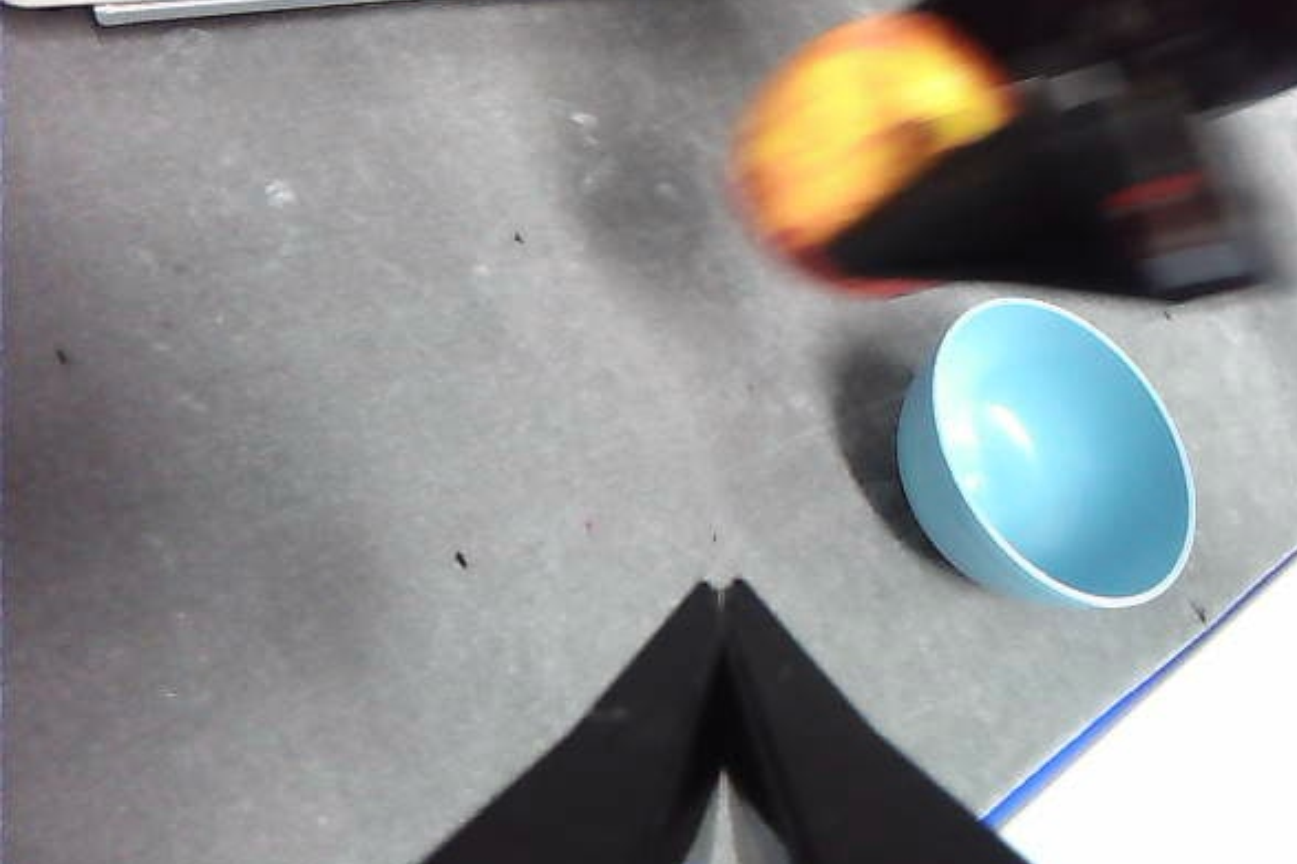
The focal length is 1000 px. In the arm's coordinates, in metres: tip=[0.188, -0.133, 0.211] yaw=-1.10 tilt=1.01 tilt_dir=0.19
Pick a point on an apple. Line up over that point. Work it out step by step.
Apple: pixel (873, 144)
Where the gripper would land: (441, 847)
Error right in the picture: about 0.050 m
Error up in the picture: about 0.128 m
Picture right, in the arm's axes = (cos(yaw), sin(yaw)) = (cos(-1.10), sin(-1.10)) = (0.454, -0.891)
Picture up, in the arm's axes = (-sin(yaw), cos(yaw)) = (0.891, 0.454)
Move = error right * picture right + error up * picture up = 0.050 * (0.454, -0.891) + 0.128 * (0.891, 0.454) = (0.137, 0.014) m
Target = tip + move = (0.188, -0.133) + (0.137, 0.014) = (0.325, -0.119) m
Distance to move = sqrt(0.137^2 + 0.014^2) = 0.138 m
Lined up already (within 0.02 m)? 0.138 >= 0.02, so no
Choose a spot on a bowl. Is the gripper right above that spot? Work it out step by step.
Bowl: pixel (1050, 454)
Where the gripper would land: (441, 847)
Error right in the picture: about 0.228 m
Error up in the picture: about 0.162 m
Picture right, in the arm's axes = (cos(yaw), sin(yaw)) = (cos(-1.10), sin(-1.10)) = (0.454, -0.891)
Picture up, in the arm's axes = (-sin(yaw), cos(yaw)) = (0.891, 0.454)
Move = error right * picture right + error up * picture up = 0.228 * (0.454, -0.891) + 0.162 * (0.891, 0.454) = (0.248, -0.130) m
Target = tip + move = (0.188, -0.133) + (0.248, -0.130) = (0.436, -0.263) m
Distance to move = sqrt(0.248^2 + (-0.130)^2) = 0.280 m
Lined up (within 0.02 m)? 0.280 >= 0.02, so no
